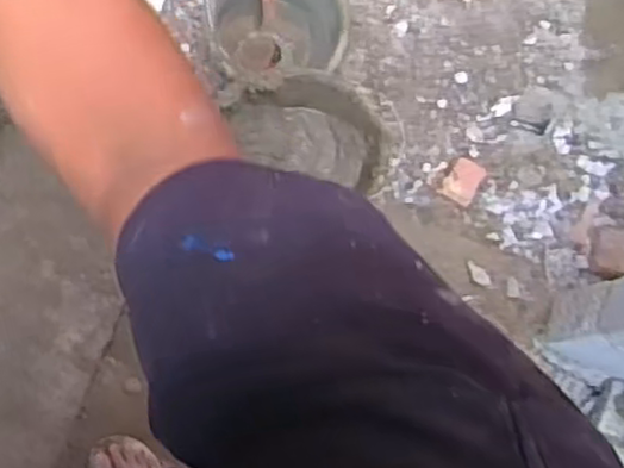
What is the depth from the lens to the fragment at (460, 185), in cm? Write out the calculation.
Opposite edges: (475, 161), (451, 200)
Real size parallel to the image plane ≈ 8.1 cm
Size in the image = sqrt((475 - 451)^2 + (200 - 161)^2) = 46 px
Focal length ≈ 860 px
Depth = focal length * real size / size in the image = 860 * 8.1 / 46 = 151.4 cm
